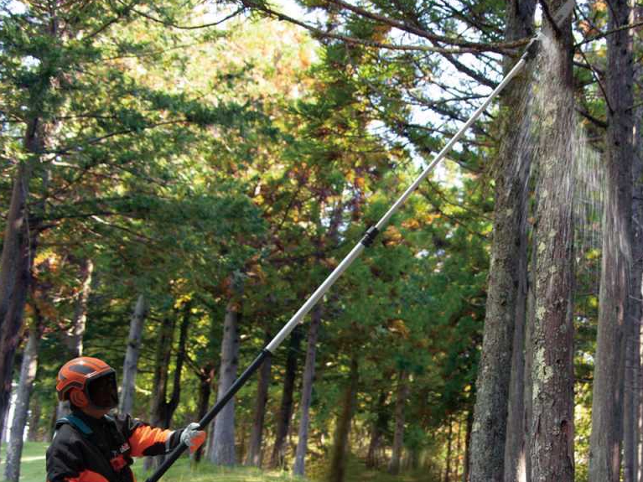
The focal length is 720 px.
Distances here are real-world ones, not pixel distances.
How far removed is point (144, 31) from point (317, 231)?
6.38m

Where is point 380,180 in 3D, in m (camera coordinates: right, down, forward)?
(1.52, -1.57, 18.57)

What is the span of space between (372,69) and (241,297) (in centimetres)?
843

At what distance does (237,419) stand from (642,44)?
2382 centimetres

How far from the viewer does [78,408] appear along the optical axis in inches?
182

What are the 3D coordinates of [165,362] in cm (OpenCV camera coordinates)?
(-454, 354, 2088)

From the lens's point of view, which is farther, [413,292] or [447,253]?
[447,253]

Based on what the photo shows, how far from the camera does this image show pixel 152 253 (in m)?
14.4

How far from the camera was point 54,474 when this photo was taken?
4303 mm

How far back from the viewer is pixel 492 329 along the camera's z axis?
8.27 metres

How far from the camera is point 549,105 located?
255 inches

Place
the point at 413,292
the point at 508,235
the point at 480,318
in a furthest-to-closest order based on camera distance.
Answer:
1. the point at 480,318
2. the point at 413,292
3. the point at 508,235

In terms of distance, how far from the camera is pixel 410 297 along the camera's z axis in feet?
59.1

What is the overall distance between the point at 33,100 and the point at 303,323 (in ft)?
38.9

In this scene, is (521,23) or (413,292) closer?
(521,23)

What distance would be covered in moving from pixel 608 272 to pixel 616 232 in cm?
53

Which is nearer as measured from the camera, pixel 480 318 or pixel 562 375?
pixel 562 375

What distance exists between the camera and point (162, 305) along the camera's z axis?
15.5m

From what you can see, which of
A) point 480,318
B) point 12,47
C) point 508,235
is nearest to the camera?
point 508,235

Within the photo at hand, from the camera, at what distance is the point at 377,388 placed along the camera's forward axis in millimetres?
24567

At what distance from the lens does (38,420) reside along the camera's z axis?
130 feet

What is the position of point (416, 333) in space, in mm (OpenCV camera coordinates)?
(2672, 2601, 20191)

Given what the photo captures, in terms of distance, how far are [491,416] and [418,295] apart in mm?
9712
